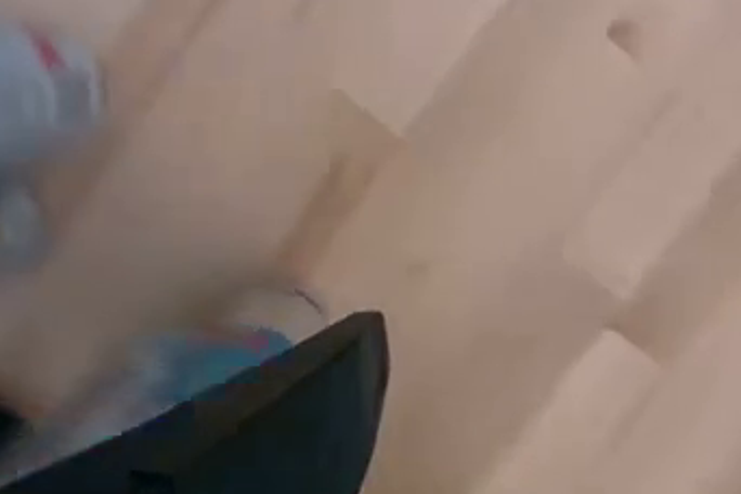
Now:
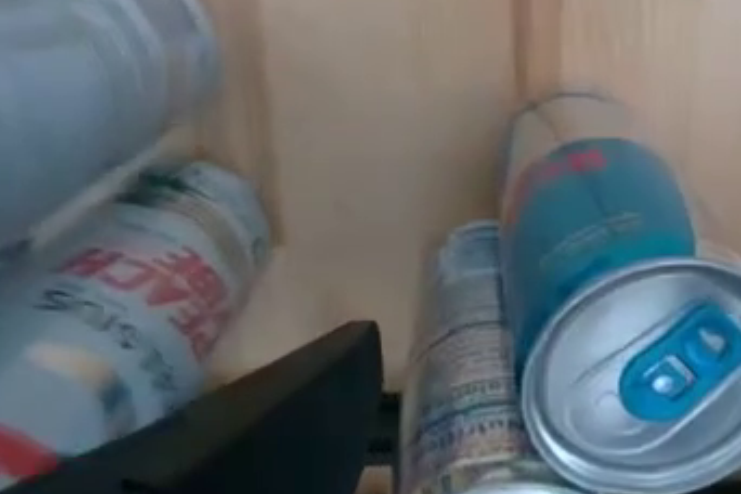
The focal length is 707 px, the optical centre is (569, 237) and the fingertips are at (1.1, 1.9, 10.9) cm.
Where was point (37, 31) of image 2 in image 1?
out of view
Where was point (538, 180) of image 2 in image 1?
[229, 341]
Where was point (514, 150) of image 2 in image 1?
[237, 307]
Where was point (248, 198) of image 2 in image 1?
[35, 225]
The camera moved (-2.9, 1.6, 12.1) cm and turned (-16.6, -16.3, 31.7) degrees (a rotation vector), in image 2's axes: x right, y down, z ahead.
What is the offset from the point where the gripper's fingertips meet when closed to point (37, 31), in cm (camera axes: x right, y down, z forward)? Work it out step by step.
Match in image 1: out of view, so can't triangulate
Estimated depth ≈ 14.2 cm
Right of the camera = (x - centre x) * depth / focal length = (37 - 569) * 14.2 / 707 = -10.7 cm
Down from the camera = (y - centre y) * depth / focal length = (31 - 237) * 14.2 / 707 = -4.1 cm
From the fingertips = (right, down, depth) - fingertips = (-10.7, -4.1, 14.2) - (1.1, 1.9, 10.9) = (-11.8, -6.0, 3.3) cm
Between the fingers? no
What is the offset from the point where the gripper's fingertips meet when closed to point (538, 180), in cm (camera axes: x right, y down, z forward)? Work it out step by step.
Match in image 1: (229, 341)
Lens distortion: small
Without the rotation = (229, 341) rotated by (16.6, 16.3, -31.7) degrees = (490, 239)
Parallax in y = 239 - 180 = 59 px
Pixels from centre = 239 - 237 = 2 px
Depth = (focal length * move down - pixels from centre * move ahead) / parallax = (707 * 1.6 - 2 * 12.1) / 59 = (1131.2 - 24.2) / 59 = 1107 / 59 = 18.8 cm
Right of the camera = (x - centre x) * depth / focal length = (538 - 569) * 18.8 / 707 = -0.8 cm
Down from the camera = (y - centre y) * depth / focal length = (180 - 237) * 18.8 / 707 = -1.5 cm
From the fingertips = (right, down, depth) - fingertips = (-0.8, -1.5, 18.8) - (1.1, 1.9, 10.9) = (-1.9, -3.4, 7.9) cm
Between the fingers? no
